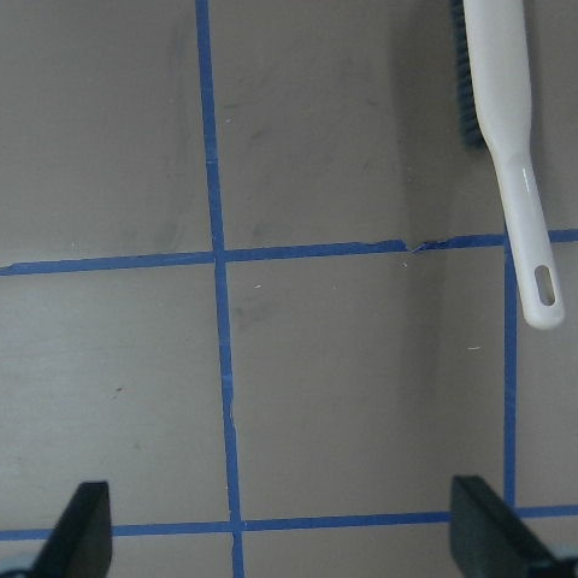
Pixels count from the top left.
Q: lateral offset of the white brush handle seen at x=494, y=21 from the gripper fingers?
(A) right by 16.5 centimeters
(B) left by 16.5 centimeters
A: (A) right by 16.5 centimeters
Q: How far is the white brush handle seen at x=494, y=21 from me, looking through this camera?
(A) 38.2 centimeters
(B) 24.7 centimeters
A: (A) 38.2 centimeters
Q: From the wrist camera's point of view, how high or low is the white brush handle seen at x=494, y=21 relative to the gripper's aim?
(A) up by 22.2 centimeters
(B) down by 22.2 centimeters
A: (A) up by 22.2 centimeters
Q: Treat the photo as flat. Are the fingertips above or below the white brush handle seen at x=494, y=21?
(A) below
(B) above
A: (A) below
